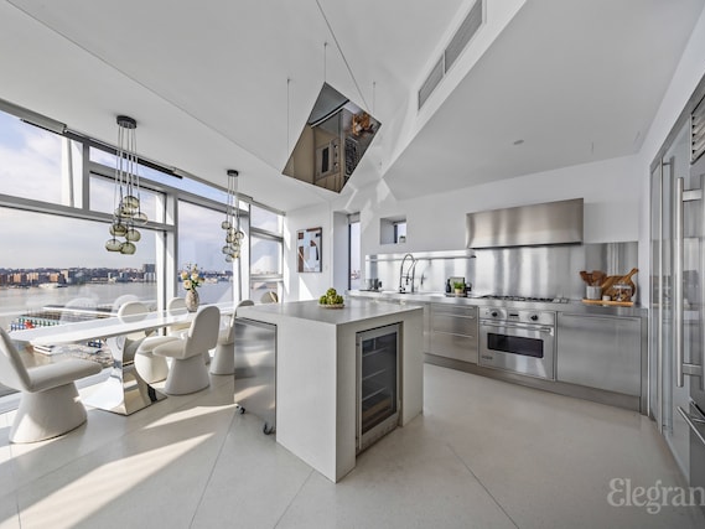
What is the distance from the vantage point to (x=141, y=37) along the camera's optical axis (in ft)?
5.79

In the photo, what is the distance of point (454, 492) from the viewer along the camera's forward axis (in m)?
1.64

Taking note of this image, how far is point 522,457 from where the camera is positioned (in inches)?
77.8

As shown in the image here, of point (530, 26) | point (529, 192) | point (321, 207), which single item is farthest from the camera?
point (321, 207)

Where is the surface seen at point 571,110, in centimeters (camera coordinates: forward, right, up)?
(236, 172, 122)

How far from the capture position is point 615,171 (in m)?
3.41

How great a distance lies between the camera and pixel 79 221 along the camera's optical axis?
10.2 ft

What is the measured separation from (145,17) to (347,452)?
2.94 meters

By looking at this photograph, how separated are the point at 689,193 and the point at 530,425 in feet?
6.26

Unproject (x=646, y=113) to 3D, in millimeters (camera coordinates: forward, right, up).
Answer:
(2426, 2333, 1213)

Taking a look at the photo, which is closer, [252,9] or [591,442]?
[252,9]

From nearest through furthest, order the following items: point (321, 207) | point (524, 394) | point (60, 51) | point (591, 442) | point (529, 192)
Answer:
point (60, 51), point (591, 442), point (524, 394), point (529, 192), point (321, 207)

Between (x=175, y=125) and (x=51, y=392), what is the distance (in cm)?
257

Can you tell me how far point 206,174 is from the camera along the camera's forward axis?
417 centimetres

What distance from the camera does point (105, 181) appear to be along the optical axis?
335 centimetres

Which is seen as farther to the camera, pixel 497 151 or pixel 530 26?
pixel 497 151

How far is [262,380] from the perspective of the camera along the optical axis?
2229 millimetres

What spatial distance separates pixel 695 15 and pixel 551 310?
240cm

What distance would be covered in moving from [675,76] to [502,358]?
274 centimetres

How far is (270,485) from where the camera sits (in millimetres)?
1627

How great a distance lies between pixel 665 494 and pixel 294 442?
85.2 inches

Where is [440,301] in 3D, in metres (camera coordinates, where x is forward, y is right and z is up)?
(3.89, 1.15, -0.50)

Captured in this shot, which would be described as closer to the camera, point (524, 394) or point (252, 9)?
point (252, 9)
